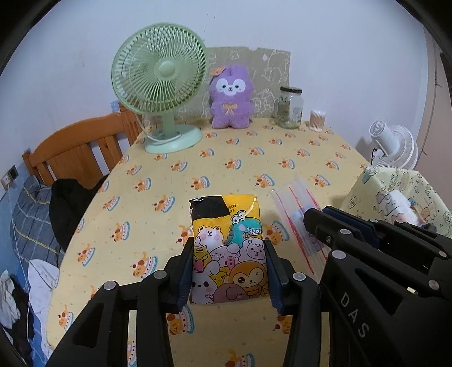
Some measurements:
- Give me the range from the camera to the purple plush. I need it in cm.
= 45.4
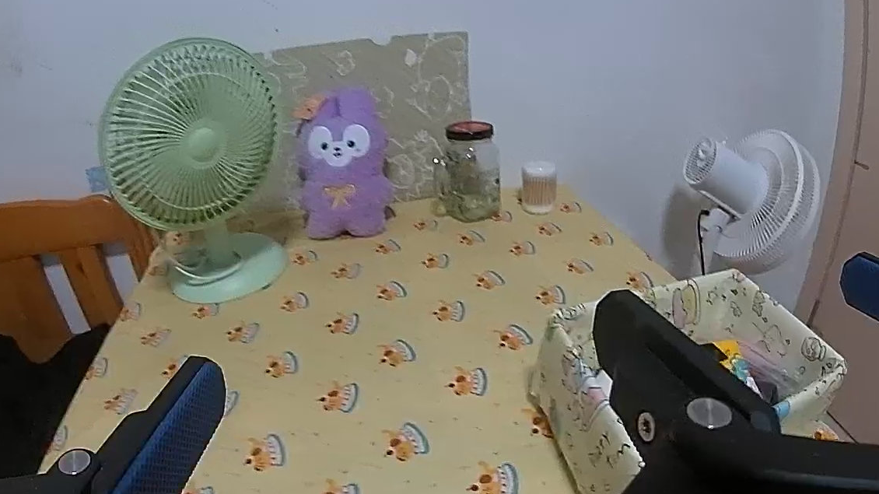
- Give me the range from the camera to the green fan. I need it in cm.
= 44.6
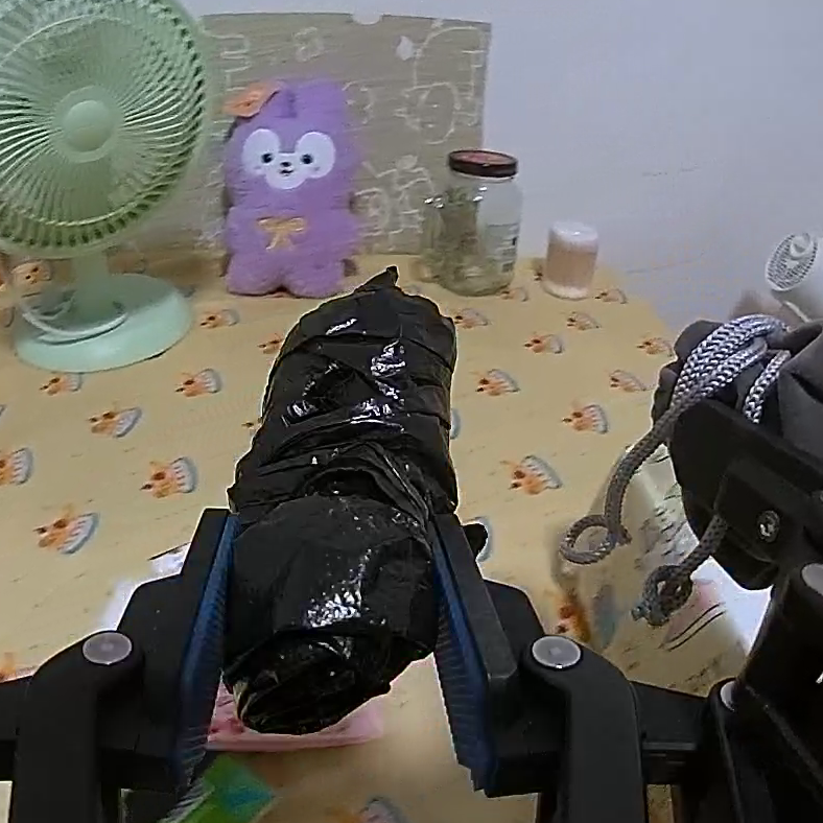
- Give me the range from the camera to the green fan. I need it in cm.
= 37.6
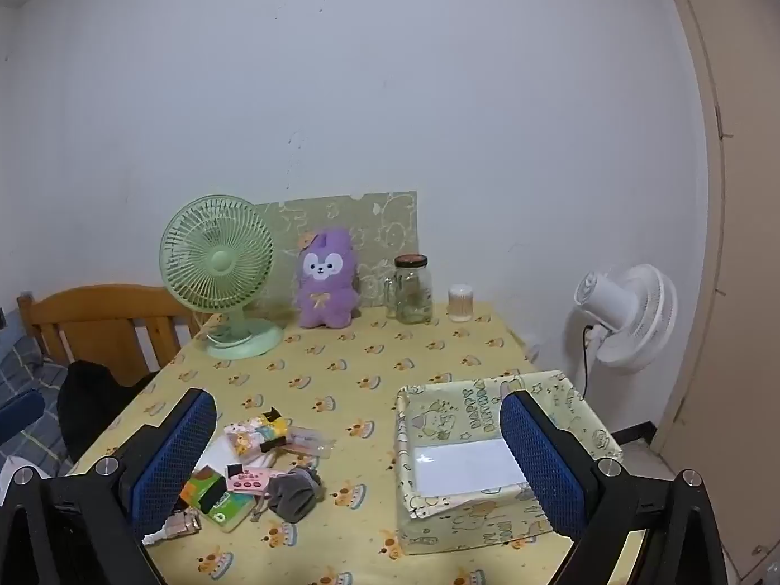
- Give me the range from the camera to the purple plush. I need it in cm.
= 75.2
